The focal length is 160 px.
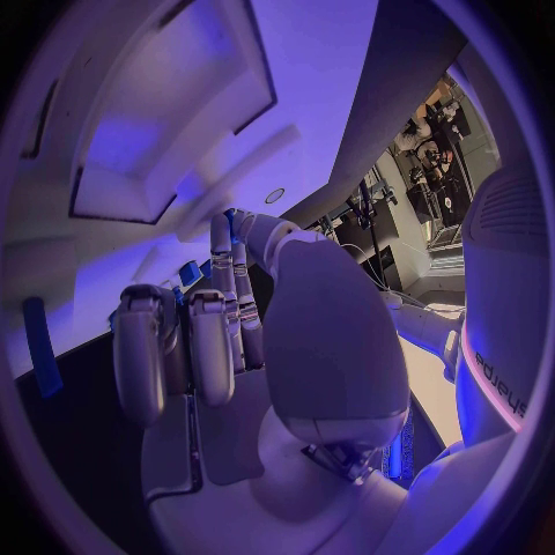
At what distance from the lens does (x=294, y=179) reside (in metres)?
0.149

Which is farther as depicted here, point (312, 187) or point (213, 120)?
point (312, 187)

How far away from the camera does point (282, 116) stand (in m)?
0.070

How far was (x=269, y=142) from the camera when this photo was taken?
0.274 feet

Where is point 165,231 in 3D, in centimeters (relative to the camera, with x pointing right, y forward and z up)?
(-7.9, 9.8, 2.7)

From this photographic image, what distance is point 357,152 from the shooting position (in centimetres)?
17.9

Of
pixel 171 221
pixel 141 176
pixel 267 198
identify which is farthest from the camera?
pixel 267 198

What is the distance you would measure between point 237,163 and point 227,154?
11 millimetres

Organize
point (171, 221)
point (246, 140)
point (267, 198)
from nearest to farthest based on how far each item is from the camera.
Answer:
point (246, 140)
point (171, 221)
point (267, 198)

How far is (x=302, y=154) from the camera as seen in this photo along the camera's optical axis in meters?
0.115

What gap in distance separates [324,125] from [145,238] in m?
0.146

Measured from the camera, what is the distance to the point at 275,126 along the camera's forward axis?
0.244 ft

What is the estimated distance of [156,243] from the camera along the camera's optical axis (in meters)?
0.101

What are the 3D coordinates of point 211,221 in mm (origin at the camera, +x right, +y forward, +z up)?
(-52, 121, 37)

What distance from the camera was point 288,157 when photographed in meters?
0.107

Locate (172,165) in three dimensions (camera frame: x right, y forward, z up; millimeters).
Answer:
(-36, 44, 32)

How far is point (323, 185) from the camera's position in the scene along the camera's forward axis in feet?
0.740

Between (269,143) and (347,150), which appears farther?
(347,150)

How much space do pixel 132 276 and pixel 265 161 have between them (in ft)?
0.467

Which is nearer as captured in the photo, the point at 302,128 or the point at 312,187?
the point at 302,128

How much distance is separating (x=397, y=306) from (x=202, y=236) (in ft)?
1.703

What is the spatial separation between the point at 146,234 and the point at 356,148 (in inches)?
9.68
